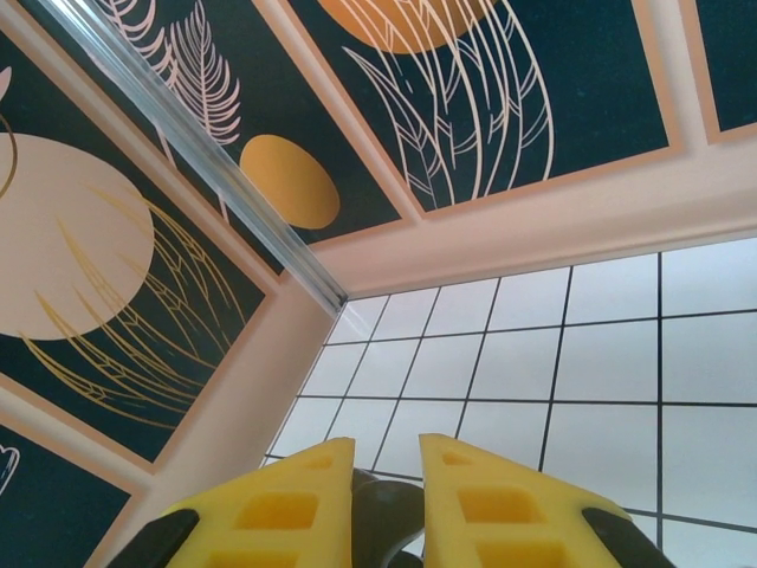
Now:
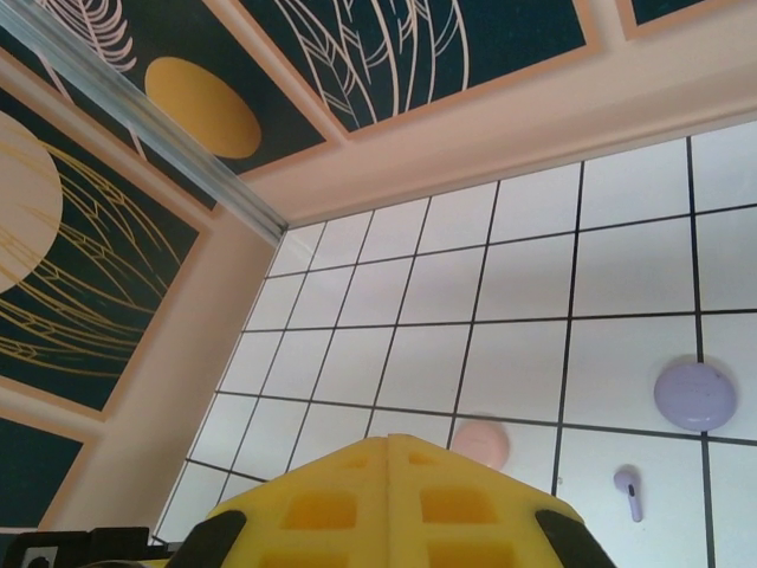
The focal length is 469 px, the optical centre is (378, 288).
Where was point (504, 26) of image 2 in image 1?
[591, 126]
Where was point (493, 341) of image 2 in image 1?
[575, 421]
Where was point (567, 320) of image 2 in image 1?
[656, 405]
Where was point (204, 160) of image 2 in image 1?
[279, 228]
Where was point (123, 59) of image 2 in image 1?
[227, 134]
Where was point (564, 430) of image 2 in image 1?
[665, 521]
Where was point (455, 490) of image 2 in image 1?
on the gripper
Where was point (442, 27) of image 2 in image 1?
[532, 123]
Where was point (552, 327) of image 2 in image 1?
[640, 411]
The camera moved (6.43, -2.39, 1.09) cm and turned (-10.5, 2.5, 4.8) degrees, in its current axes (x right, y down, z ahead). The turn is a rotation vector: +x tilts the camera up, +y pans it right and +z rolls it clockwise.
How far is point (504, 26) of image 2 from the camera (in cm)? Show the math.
Match in image 1: (591, 126)
Lens distortion: small
Without the rotation = (591, 126) rotated by (10.5, -2.5, -4.8) degrees = (565, 8)
Disparity in x = 565 - 504 = 61 px
Pixels from centre = 565 - 378 = 187 px
Depth = (focal length × move right - pixels from centre × move ahead) / disparity = (469 × 6.43 - 187 × 1.09) / 61 = (3015.67 - 203.83) / 61 = 2811.84 / 61 = 46.1 cm
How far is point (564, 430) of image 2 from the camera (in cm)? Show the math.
Match in image 1: (665, 521)
Lens distortion: small
Without the rotation = (665, 521) rotated by (10.5, -2.5, -4.8) degrees = (634, 396)
Disparity in x = 634 - 564 = 70 px
Pixels from centre = 634 - 378 = 256 px
Depth = (focal length × move right - pixels from centre × move ahead) / disparity = (469 × 6.43 - 256 × 1.09) / 70 = (3015.67 - 279.04) / 70 = 2736.63 / 70 = 39.1 cm
